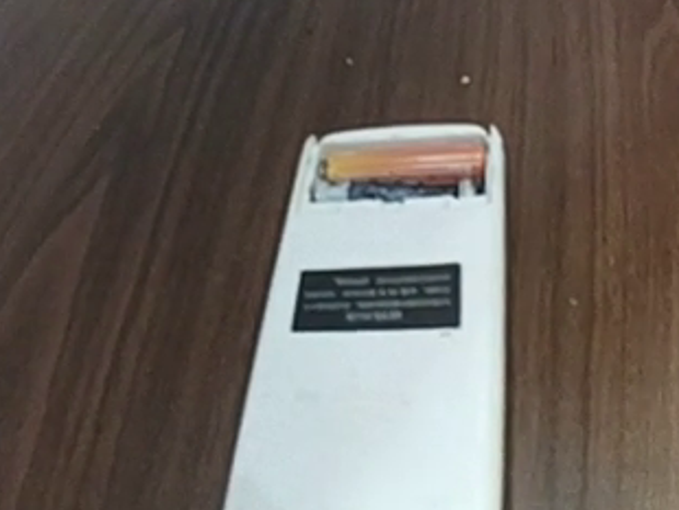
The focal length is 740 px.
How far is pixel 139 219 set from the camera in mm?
220

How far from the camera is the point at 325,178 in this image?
19.2 centimetres

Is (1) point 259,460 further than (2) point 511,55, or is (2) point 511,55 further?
(2) point 511,55

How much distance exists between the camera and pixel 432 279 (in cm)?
16.2

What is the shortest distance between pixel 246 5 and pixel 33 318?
0.501 feet

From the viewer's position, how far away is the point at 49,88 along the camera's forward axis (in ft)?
0.922

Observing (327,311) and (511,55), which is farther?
(511,55)

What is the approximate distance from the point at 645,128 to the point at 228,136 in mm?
129

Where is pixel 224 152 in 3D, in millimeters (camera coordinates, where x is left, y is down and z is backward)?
(37, -32, -230)

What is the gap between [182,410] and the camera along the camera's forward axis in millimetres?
176

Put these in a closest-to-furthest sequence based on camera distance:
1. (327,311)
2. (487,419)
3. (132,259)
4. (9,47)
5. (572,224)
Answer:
1. (487,419)
2. (327,311)
3. (572,224)
4. (132,259)
5. (9,47)

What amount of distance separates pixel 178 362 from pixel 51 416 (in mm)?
38

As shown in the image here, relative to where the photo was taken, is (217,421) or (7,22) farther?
(7,22)

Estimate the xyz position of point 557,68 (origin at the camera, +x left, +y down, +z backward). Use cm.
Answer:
(-6.9, -5.9, -22.1)

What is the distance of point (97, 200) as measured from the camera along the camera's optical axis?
0.231m

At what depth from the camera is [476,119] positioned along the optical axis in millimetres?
215

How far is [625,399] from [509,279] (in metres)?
0.043

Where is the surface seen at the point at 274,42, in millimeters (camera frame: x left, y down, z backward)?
(24, -78, -263)

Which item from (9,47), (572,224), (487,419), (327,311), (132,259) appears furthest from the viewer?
(9,47)

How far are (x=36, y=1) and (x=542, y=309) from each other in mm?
299

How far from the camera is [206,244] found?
0.208 m

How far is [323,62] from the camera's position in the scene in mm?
248

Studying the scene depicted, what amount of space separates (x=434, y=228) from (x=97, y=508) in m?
0.105
